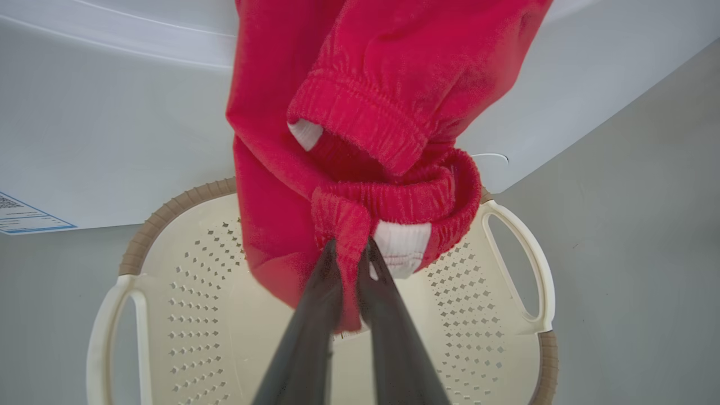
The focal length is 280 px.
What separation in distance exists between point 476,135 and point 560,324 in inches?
11.03

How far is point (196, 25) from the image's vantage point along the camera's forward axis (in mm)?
122

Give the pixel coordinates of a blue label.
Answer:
[22, 217]

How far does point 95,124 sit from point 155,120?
0.03 meters

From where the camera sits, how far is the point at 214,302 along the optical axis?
25.9cm

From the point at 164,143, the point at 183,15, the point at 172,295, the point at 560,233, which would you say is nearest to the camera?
the point at 183,15

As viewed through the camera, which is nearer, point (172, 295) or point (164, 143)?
point (164, 143)

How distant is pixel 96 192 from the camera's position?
0.20 meters

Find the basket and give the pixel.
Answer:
(518,259)

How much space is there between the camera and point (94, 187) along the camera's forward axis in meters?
0.20

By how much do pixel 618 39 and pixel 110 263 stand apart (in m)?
0.46

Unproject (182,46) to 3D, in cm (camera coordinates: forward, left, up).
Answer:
(12.7, 8.2, 7.0)

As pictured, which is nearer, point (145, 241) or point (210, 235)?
point (145, 241)

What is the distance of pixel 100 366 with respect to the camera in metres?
0.14

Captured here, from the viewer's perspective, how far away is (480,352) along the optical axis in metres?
0.24

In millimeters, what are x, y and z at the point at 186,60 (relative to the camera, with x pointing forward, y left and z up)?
(131, 82, 65)

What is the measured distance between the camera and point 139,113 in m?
0.14

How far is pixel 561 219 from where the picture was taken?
1.325ft

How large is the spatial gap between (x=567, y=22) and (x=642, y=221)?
481mm
